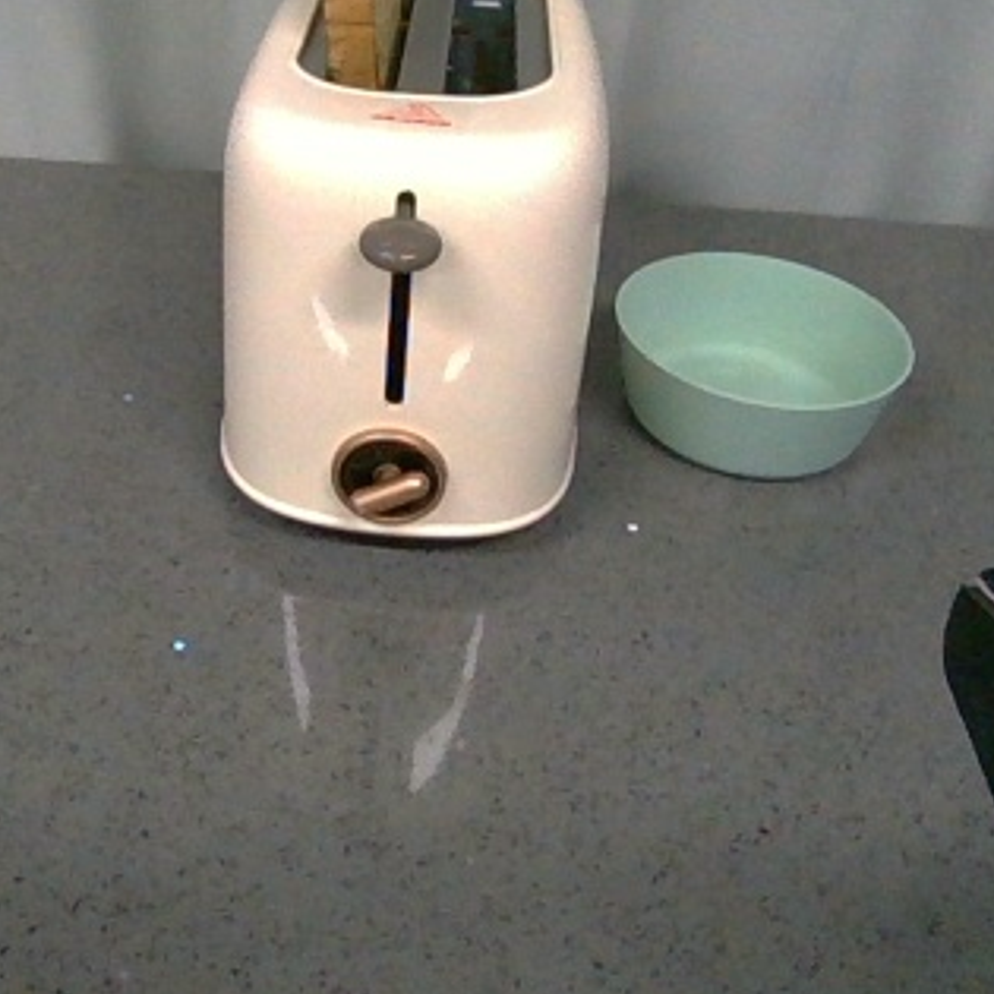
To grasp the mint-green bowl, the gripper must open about 4.5 inches.
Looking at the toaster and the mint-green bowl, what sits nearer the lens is the toaster.
